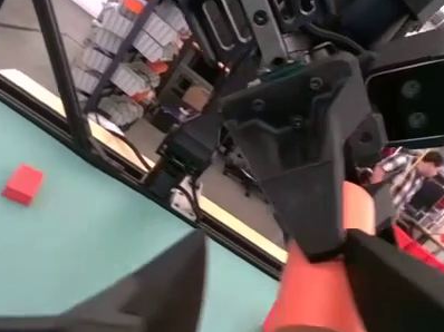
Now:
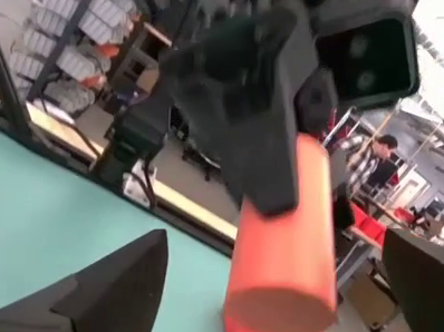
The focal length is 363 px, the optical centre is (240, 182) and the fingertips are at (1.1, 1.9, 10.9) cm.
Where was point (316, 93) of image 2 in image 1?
[366, 131]
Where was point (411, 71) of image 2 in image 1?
out of view
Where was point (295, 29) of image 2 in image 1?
[349, 80]
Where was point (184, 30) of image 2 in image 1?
[242, 64]
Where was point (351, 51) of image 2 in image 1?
[403, 91]
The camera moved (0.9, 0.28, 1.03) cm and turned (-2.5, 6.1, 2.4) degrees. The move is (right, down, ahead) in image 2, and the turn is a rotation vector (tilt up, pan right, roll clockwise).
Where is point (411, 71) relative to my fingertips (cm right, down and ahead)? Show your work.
In image 1: out of view, so can't triangulate
Depth by eye ≈ 18.1 cm
Right of the camera = (x - centre x) × depth / focal length = (411 - 240) × 18.1 / 363 = 8.5 cm
Down from the camera = (y - centre y) × depth / focal length = (71 - 182) × 18.1 / 363 = -5.5 cm
Offset = (right, down, depth) - fingertips = (8.5, -5.5, 18.1) - (1.1, 1.9, 10.9) = (7.4, -7.4, 7.2) cm
Between the fingers? no
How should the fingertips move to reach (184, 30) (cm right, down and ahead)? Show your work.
In image 1: (242, 64)
Lens distortion: small
Without the rotation = (242, 64) rotated by (2.5, -6.1, -2.4) degrees = (198, 46)
Parallax in y = 46 - 30 = 16 px
Pixels from centre = 46 - 182 = -136 px
Depth = (focal length × move down - pixels from centre × move ahead) / parallax = (363 × 0.28 - (-136) × 1.03) / 16 = (101.64 - (-140.08)) / 16 = 241.72 / 16 = 15.1 cm
Right of the camera = (x - centre x) × depth / focal length = (184 - 240) × 15.1 / 363 = -2.3 cm
Down from the camera = (y - centre y) × depth / focal length = (30 - 182) × 15.1 / 363 = -6.3 cm
Offset = (right, down, depth) - fingertips = (-2.3, -6.3, 15.1) - (1.1, 1.9, 10.9) = (-3.4, -8.2, 4.2) cm
Between the fingers? no
